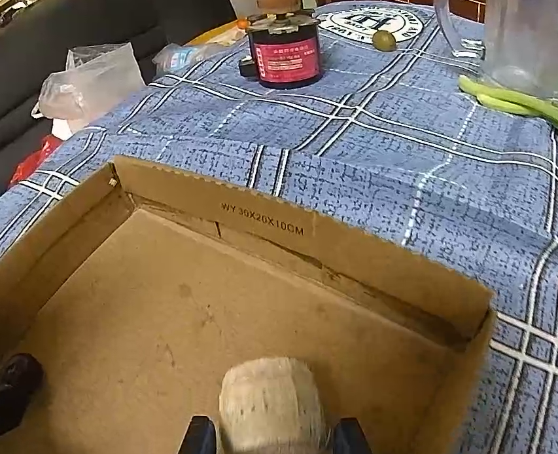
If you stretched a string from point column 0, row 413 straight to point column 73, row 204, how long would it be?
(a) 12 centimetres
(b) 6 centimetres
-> a
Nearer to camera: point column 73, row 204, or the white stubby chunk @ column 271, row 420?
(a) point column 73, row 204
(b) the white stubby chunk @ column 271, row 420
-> b
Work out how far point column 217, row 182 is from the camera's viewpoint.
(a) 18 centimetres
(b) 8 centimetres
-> a
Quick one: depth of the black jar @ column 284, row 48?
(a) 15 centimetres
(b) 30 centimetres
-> b
